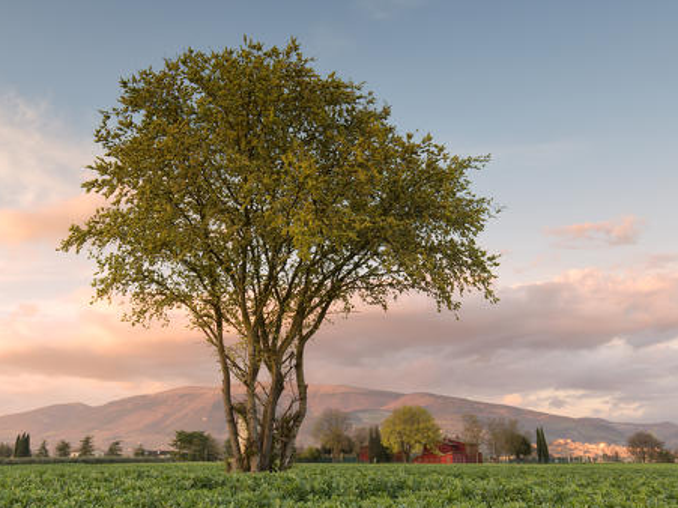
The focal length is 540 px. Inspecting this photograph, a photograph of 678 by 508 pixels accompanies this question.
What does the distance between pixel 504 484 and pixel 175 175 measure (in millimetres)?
18159

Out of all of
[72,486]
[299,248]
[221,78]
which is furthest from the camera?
[221,78]

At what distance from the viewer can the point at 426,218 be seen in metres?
25.3

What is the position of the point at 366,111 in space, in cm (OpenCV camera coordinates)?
(134, -725, 2752)

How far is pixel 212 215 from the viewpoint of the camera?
24.4m

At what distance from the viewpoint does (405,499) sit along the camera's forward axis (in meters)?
11.1

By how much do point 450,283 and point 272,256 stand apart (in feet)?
28.1

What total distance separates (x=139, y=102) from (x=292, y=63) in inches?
306

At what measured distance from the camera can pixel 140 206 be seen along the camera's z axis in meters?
23.5

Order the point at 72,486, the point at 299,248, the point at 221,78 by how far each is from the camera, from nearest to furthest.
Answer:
1. the point at 72,486
2. the point at 299,248
3. the point at 221,78

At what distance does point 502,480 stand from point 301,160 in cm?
1479

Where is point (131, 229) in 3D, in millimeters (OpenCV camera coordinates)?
(-9193, -1123, 23151)

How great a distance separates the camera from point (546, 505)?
10.6 meters

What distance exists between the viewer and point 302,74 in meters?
25.4

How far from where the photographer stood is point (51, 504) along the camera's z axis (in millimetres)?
10638

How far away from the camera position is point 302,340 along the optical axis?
89.1 feet

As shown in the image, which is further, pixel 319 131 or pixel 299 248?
pixel 319 131

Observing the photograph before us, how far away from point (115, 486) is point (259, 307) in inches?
548

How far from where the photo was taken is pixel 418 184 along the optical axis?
82.7ft

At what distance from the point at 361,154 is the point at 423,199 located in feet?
12.2

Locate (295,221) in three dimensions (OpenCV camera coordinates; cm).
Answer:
(-177, -132, 2148)

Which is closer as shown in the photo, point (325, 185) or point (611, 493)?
point (611, 493)
